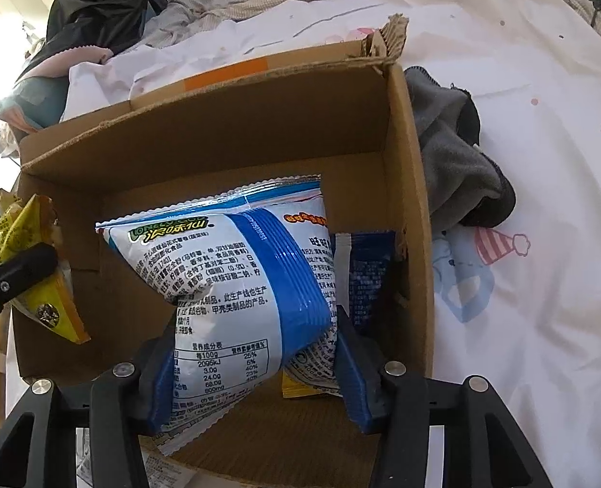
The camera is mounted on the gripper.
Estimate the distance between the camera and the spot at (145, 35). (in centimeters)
56.0

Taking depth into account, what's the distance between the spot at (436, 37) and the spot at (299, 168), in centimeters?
33.2

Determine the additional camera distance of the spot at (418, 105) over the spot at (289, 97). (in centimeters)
8.0

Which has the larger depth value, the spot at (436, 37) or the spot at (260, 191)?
spot at (436, 37)

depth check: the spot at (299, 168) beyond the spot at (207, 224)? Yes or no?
Yes

